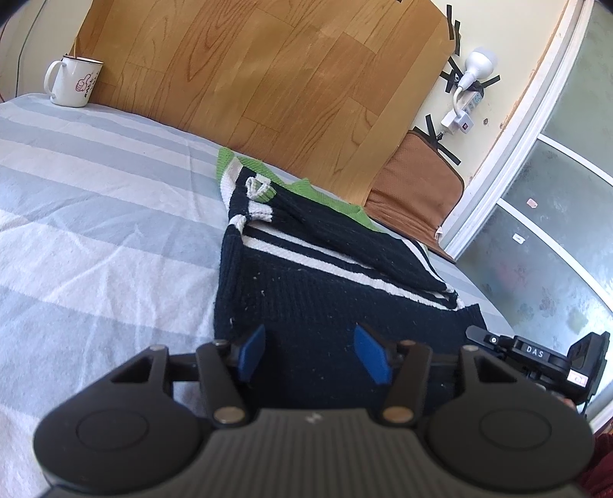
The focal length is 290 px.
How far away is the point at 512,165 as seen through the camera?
0.70 meters

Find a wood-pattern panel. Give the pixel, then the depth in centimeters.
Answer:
[267,77], 44.7 centimeters

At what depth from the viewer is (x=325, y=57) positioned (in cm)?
45.5

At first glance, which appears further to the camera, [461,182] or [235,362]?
[461,182]

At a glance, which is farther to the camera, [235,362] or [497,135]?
[497,135]

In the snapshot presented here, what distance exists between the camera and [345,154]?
60.7 cm

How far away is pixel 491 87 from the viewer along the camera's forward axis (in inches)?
24.02

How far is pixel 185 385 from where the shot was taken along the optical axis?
111mm

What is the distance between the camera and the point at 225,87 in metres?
0.43

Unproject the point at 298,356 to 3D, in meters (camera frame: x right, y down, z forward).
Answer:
(-0.008, 0.053, 0.158)

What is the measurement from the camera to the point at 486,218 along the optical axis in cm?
77.0

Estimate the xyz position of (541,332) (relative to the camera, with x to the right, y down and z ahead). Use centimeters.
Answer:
(60.5, 18.3, 56.1)

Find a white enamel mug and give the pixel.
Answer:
(72,80)

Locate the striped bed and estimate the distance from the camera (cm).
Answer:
(95, 214), 16.1 cm

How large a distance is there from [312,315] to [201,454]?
0.484 feet

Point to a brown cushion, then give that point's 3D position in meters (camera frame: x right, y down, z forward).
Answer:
[414,191], at (0.275, -0.195, 0.726)

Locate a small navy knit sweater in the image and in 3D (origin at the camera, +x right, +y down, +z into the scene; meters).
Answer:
[326, 302], at (0.010, 0.029, 0.211)

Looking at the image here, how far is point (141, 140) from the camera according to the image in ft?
1.02

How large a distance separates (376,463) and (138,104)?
0.58 m

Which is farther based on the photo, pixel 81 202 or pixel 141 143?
pixel 141 143

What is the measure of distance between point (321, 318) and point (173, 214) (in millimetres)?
148

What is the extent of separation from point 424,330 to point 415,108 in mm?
548
